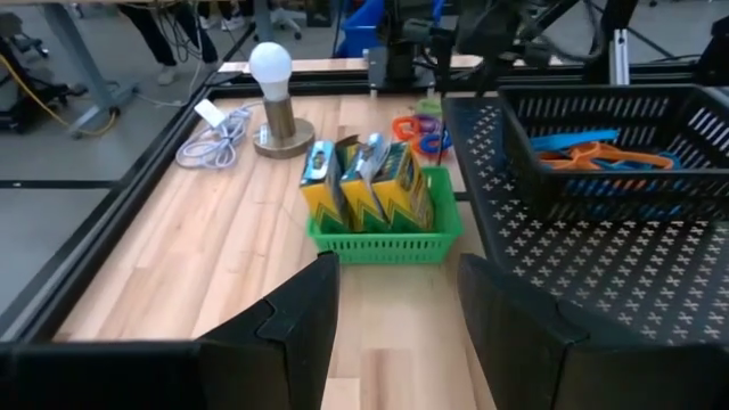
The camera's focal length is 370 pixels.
- How far forward must the end effector still travel before its fingertips come level with the yellow crayon box at (320, 188)? Answer in a sentence.
- The gripper's remaining advance to be level with the yellow crayon box at (320, 188) is 23.9 cm.
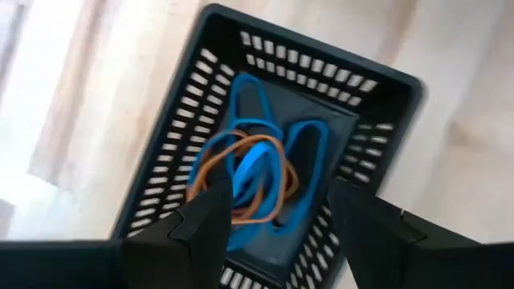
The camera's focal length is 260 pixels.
- How far forward must the end effector still travel before its fingertips come level with the black slotted bin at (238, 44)? Answer in a sentence.
- The gripper's remaining advance to be level with the black slotted bin is 5.8 cm.
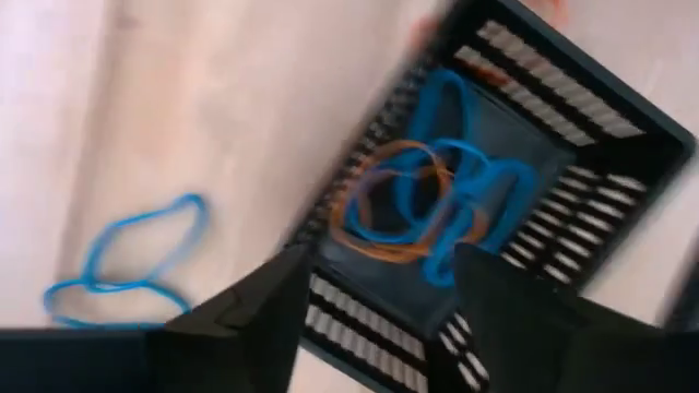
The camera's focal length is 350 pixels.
- How far forward must the end effector still travel before its fingertips come level with the black slotted bin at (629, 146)? Answer in a sentence.
- The gripper's remaining advance to be level with the black slotted bin is 5.0 cm.
